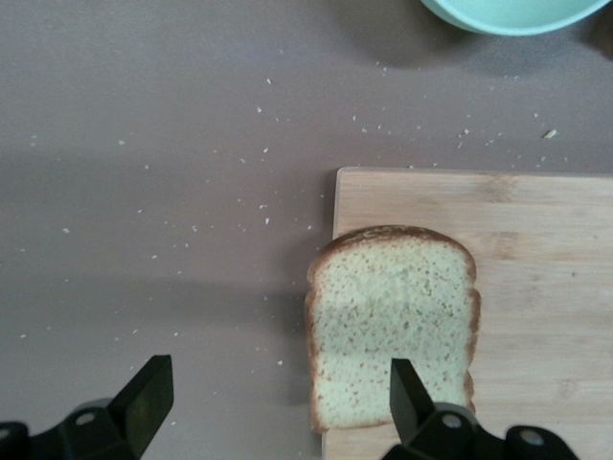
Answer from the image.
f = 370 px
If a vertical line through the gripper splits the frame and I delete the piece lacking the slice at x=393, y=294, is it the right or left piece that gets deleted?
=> left
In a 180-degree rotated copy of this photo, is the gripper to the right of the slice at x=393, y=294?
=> yes
